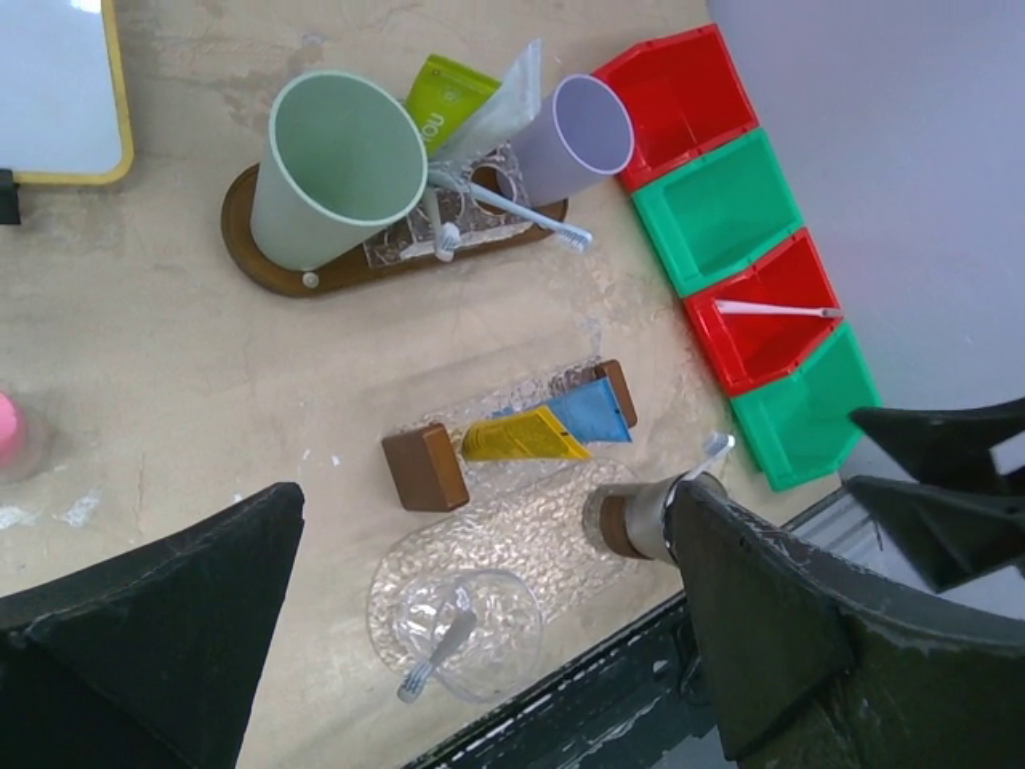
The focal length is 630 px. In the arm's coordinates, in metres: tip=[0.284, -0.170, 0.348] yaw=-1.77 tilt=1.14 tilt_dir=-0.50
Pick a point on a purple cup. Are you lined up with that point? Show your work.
Purple cup: at (574, 111)
Spot straight below the gripper: (241, 515)
Gap right in the image ≈ 0.202 m
Gap up in the image ≈ 0.320 m
Image right, in the arm's axes = (cos(yaw), sin(yaw)) = (cos(-1.77), sin(-1.77)) = (-0.198, -0.980)
Image up, in the arm's axes = (-sin(yaw), cos(yaw)) = (0.980, -0.198)
Move = gap right × image right + gap up × image up = 0.202 × (-0.198, -0.980) + 0.320 × (0.980, -0.198) = (0.274, -0.261) m
New position = tip + move = (0.284, -0.170) + (0.274, -0.261) = (0.558, -0.431) m
Length of the move = √(0.274² + (-0.261)²) = 0.378 m
Lined up (within 0.02 m)? 0.378 ≥ 0.02, so no
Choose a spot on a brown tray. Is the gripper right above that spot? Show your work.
Brown tray: at (349, 271)
Spot straight below the gripper: (241, 515)
Gap right in the image ≈ 0.054 m
Gap up in the image ≈ 0.177 m
Image right, in the arm's axes = (cos(yaw), sin(yaw)) = (cos(-1.77), sin(-1.77)) = (-0.198, -0.980)
Image up, in the arm's axes = (-sin(yaw), cos(yaw)) = (0.980, -0.198)
Move = gap right × image right + gap up × image up = 0.054 × (-0.198, -0.980) + 0.177 × (0.980, -0.198) = (0.163, -0.088) m
New position = tip + move = (0.284, -0.170) + (0.163, -0.088) = (0.447, -0.258) m
Length of the move = √(0.163² + (-0.088)²) = 0.185 m
Lined up (within 0.02 m)? 0.185 ≥ 0.02, so no
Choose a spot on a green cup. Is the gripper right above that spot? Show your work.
Green cup: at (343, 169)
Spot straight below the gripper: (241, 515)
Gap right in the image ≈ 0.028 m
Gap up in the image ≈ 0.223 m
Image right, in the arm's axes = (cos(yaw), sin(yaw)) = (cos(-1.77), sin(-1.77)) = (-0.198, -0.980)
Image up, in the arm's axes = (-sin(yaw), cos(yaw)) = (0.980, -0.198)
Move = gap right × image right + gap up × image up = 0.028 × (-0.198, -0.980) + 0.223 × (0.980, -0.198) = (0.213, -0.072) m
New position = tip + move = (0.284, -0.170) + (0.213, -0.072) = (0.497, -0.242) m
Length of the move = √(0.213² + (-0.072)²) = 0.225 m
Lined up (within 0.02 m)? 0.225 ≥ 0.02, so no
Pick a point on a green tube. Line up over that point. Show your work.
Green tube: at (450, 92)
Spot straight below the gripper: (241, 515)
Gap right in the image ≈ 0.065 m
Gap up in the image ≈ 0.245 m
Image right, in the arm's axes = (cos(yaw), sin(yaw)) = (cos(-1.77), sin(-1.77)) = (-0.198, -0.980)
Image up, in the arm's axes = (-sin(yaw), cos(yaw)) = (0.980, -0.198)
Move = gap right × image right + gap up × image up = 0.065 × (-0.198, -0.980) + 0.245 × (0.980, -0.198) = (0.227, -0.112) m
New position = tip + move = (0.284, -0.170) + (0.227, -0.112) = (0.511, -0.282) m
Length of the move = √(0.227² + (-0.112)²) = 0.253 m
Already lined up (within 0.02 m)? 0.253 ≥ 0.02, so no
